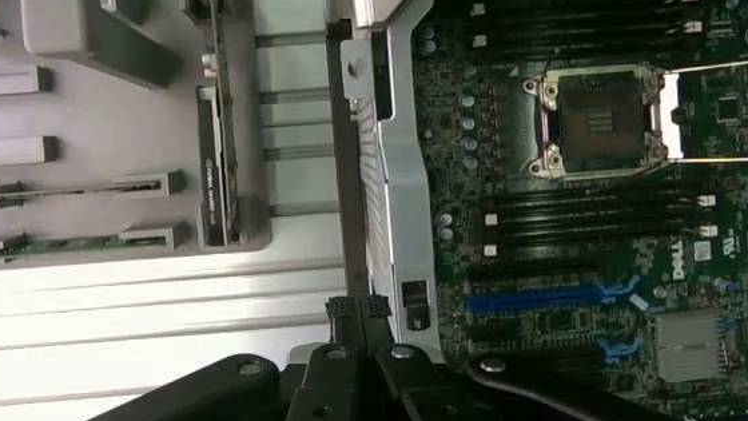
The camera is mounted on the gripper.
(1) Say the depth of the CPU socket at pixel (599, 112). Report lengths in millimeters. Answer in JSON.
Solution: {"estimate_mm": 355}
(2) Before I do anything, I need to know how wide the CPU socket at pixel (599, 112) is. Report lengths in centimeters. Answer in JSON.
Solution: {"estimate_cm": 8}
